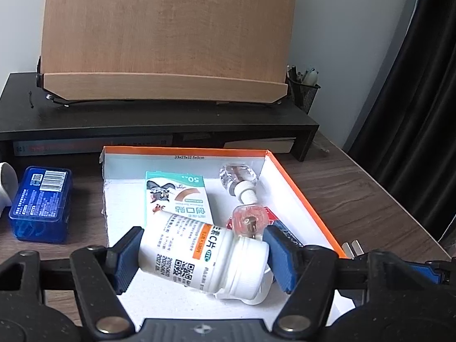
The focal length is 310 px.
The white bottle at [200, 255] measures 2.9 cm across.
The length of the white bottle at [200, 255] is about 5.5 cm.
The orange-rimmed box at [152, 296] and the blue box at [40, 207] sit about 14.3 cm from each other.
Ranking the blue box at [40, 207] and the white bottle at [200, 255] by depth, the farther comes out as the blue box.
